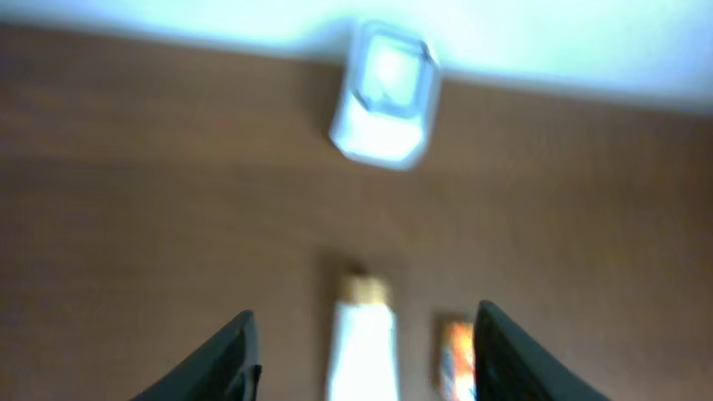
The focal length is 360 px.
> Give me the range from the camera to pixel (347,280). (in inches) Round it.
roughly 15 in
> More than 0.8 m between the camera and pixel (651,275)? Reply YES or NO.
NO
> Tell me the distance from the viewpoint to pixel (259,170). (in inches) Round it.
roughly 15 in
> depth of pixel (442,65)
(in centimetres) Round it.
roughly 49 cm
